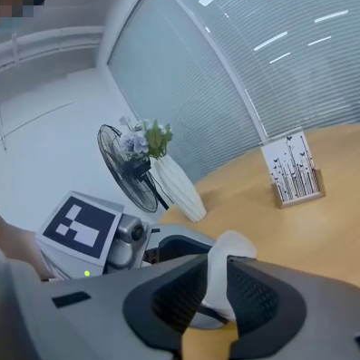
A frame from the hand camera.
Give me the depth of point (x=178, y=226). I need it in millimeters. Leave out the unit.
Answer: 183
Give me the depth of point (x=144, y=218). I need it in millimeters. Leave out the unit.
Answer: 1373
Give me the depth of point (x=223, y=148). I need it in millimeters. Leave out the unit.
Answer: 985
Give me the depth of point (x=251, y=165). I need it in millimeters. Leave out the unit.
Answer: 544
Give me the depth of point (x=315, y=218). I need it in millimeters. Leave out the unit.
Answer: 151
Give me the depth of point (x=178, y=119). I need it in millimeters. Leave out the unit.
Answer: 1138
